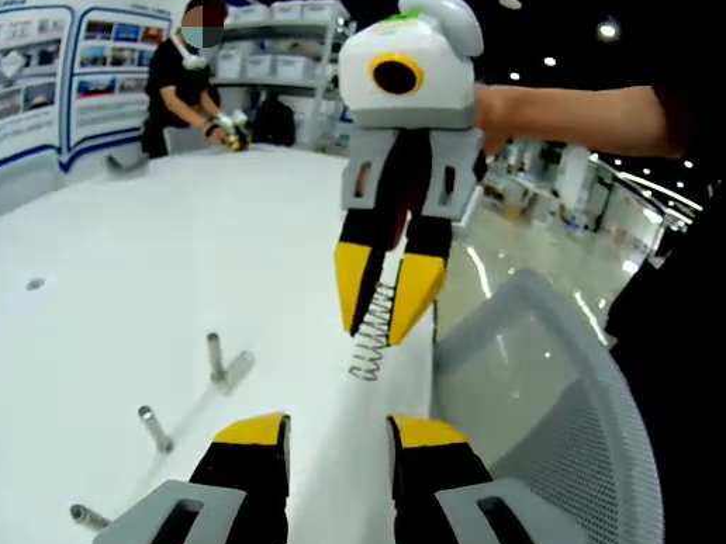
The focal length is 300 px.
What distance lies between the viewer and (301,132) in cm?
230.6

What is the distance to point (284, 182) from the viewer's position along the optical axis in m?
0.946

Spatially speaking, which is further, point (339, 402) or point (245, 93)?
point (245, 93)

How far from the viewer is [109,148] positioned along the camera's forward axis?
1.553 m

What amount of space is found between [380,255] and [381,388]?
7.64 inches

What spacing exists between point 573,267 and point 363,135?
464.3 cm

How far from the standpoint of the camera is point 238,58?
1978 millimetres

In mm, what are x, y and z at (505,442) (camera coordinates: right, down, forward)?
(142, 161, 230)

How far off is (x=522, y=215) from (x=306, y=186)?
524.0 cm

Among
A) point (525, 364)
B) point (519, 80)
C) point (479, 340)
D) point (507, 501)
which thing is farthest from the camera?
point (519, 80)

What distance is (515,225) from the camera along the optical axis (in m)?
4.511

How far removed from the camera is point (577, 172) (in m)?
4.591

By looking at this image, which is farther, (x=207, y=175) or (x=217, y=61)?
(x=217, y=61)

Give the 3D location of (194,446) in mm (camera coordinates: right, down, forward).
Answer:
(-138, 149, 191)

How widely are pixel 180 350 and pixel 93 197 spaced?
712 millimetres

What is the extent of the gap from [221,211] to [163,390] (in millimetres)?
495

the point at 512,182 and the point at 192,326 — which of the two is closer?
the point at 192,326

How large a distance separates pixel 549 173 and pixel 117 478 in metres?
6.574

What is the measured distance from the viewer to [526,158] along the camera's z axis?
197.90 inches

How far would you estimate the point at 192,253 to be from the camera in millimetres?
446

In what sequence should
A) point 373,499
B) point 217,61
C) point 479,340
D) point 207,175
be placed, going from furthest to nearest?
point 217,61 → point 207,175 → point 479,340 → point 373,499

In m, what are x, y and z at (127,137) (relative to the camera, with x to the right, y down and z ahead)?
(-1.895, -1.140, 1.694)

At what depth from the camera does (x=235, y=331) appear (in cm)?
32.6
